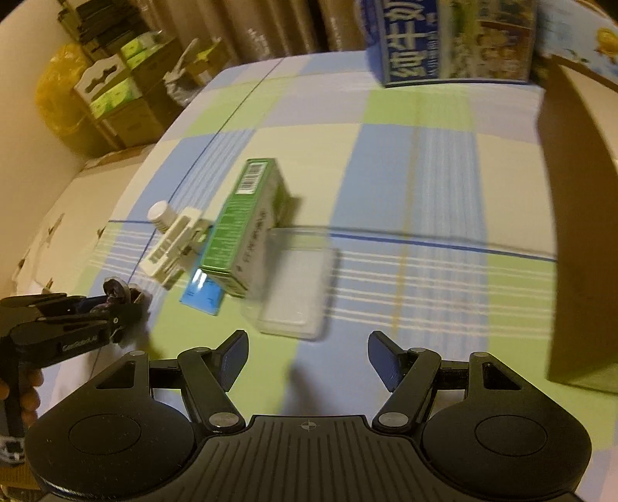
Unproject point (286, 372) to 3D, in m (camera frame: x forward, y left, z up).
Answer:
(0.208, 0.015, -0.079)

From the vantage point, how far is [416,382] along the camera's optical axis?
0.240ft

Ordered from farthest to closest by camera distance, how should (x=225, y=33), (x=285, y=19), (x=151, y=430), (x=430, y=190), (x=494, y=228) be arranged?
(x=225, y=33) > (x=285, y=19) > (x=430, y=190) > (x=494, y=228) > (x=151, y=430)

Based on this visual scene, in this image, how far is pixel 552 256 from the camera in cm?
19.5

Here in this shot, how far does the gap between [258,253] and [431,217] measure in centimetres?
15.6

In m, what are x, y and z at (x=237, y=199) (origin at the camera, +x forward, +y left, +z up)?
(0.229, 0.057, 0.056)

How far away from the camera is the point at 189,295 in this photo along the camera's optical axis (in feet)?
0.856

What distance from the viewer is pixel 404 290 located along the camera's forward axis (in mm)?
219

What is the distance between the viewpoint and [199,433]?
5.4 centimetres

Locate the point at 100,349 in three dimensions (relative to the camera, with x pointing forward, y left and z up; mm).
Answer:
(256, 232, -93)

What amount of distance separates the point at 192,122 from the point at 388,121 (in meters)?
0.335

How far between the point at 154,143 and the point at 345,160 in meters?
1.094

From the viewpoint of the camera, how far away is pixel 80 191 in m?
1.080

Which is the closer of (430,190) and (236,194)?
(236,194)

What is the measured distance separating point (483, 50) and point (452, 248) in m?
0.348

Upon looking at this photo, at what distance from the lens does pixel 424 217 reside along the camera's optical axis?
24.6cm

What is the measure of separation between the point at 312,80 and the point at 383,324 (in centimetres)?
42.1

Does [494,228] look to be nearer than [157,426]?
No

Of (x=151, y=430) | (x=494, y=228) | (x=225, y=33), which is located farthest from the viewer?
(x=225, y=33)

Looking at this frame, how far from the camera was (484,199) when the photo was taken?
239mm

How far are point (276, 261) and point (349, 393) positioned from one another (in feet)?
0.425

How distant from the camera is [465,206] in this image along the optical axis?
0.791ft

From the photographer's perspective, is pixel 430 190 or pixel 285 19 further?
pixel 285 19
